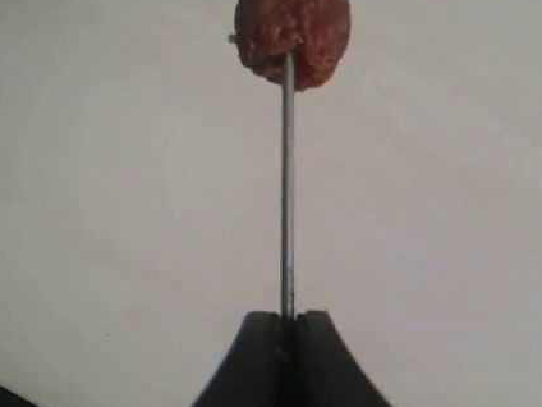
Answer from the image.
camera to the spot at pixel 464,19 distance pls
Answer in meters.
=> 0.235
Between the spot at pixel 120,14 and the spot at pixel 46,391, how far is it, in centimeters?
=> 16.4
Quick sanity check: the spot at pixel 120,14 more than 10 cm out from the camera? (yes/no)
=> Yes.
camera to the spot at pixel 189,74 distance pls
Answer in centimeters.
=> 25.3
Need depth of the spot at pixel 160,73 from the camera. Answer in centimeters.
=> 25.5
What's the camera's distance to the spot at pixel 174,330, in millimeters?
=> 268
